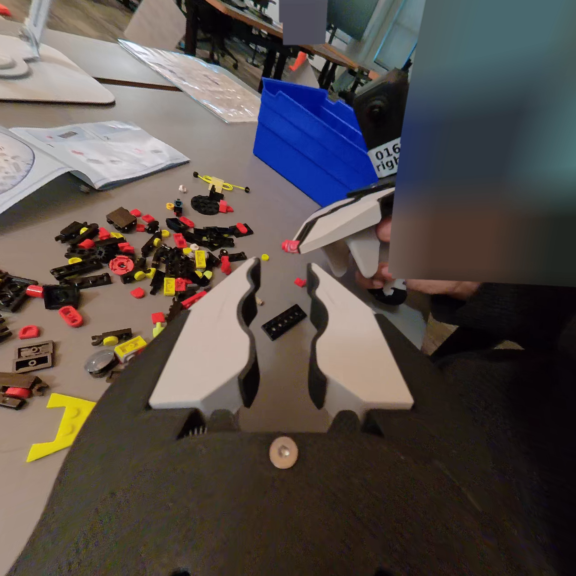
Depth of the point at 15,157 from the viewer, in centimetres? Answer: 19.1 centimetres
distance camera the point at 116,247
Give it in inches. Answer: 7.9 inches
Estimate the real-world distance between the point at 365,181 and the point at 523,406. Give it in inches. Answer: 11.3 inches
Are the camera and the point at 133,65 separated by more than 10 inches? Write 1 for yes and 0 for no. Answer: 1
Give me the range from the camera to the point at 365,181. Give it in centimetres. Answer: 33.2 centimetres
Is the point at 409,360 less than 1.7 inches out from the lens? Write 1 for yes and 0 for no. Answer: 0
